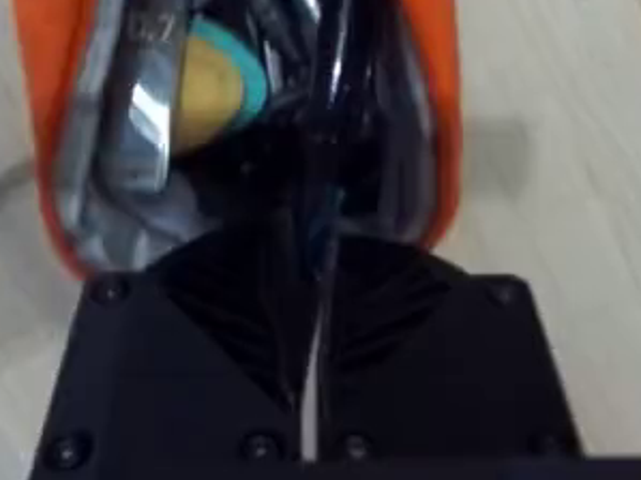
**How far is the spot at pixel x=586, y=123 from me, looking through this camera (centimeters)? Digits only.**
29.9

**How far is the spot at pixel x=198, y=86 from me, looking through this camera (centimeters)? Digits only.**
23.7

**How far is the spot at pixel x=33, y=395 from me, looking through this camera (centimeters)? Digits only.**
28.9

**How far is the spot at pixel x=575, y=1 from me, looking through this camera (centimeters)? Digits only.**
29.0

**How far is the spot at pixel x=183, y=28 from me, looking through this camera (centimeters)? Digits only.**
23.7

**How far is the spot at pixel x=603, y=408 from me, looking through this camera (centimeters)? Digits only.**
32.3

